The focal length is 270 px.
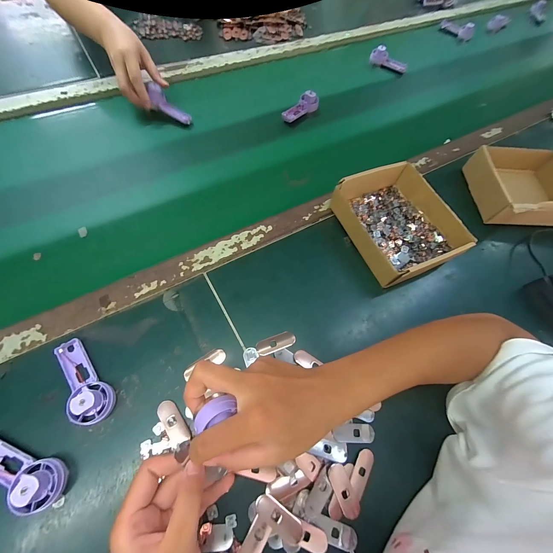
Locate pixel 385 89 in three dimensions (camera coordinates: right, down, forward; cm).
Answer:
(26.0, -44.5, 63.1)

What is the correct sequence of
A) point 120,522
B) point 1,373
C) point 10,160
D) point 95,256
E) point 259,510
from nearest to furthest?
point 120,522 < point 259,510 < point 1,373 < point 95,256 < point 10,160

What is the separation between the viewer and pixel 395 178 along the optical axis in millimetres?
443

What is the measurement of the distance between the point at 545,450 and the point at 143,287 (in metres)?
0.416

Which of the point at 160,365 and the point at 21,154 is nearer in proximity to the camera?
the point at 160,365

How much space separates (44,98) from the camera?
49.4cm

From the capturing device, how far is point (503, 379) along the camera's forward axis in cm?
25.4

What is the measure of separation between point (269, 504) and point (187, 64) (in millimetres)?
775

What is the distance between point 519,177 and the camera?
506 millimetres

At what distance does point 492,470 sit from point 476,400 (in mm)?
65

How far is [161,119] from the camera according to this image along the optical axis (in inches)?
19.70

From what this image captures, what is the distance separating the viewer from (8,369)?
0.951ft

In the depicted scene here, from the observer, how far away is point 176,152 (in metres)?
0.502

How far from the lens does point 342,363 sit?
257 mm

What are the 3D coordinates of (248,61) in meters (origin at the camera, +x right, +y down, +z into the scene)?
(-0.065, -0.492, 0.606)

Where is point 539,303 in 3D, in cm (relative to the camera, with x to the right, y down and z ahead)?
(38.1, 3.9, 38.4)

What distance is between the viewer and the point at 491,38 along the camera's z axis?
33.15 inches

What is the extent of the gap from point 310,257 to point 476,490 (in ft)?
0.968

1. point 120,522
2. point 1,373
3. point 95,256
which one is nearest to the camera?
point 120,522

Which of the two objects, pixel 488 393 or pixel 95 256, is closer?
pixel 488 393

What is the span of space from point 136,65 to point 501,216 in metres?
0.661

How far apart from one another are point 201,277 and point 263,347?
12.6cm

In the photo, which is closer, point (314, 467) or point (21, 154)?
point (314, 467)
